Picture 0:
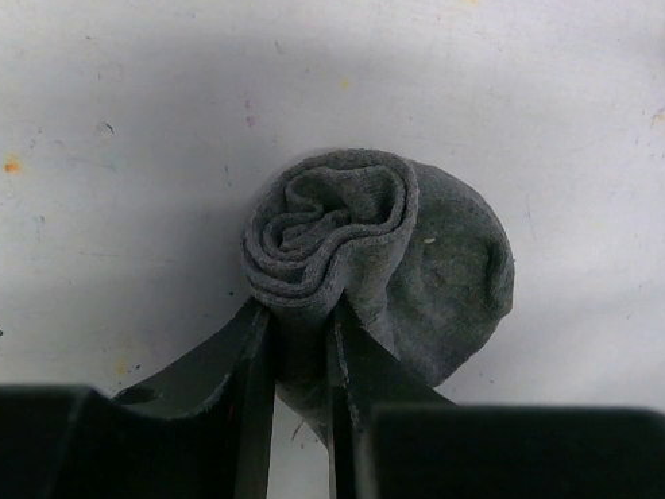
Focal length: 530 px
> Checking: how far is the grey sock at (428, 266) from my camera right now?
The depth is 17.3 cm.
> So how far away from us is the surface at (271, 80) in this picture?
It's about 14.3 cm away.
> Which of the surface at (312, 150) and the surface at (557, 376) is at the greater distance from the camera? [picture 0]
The surface at (557, 376) is more distant.
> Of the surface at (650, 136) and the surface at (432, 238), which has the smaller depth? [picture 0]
The surface at (432, 238) is nearer the lens.
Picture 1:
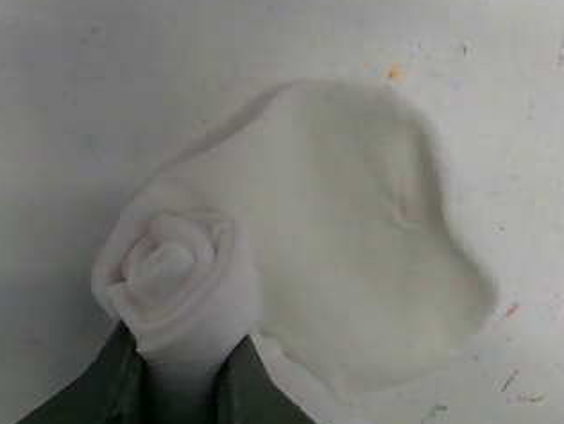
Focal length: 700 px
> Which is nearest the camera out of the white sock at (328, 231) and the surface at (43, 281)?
The surface at (43, 281) is in front.
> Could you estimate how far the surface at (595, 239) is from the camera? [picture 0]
Its depth is about 25.1 cm.
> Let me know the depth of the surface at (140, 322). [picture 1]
13.2 cm or so.
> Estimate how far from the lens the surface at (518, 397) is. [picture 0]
25.0 cm, roughly.
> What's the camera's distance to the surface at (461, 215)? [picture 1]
It's roughly 20.0 cm from the lens.
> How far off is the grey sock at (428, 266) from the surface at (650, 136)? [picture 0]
15.9 cm
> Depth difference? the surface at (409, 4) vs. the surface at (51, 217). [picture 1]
Looks like 3.1 cm.
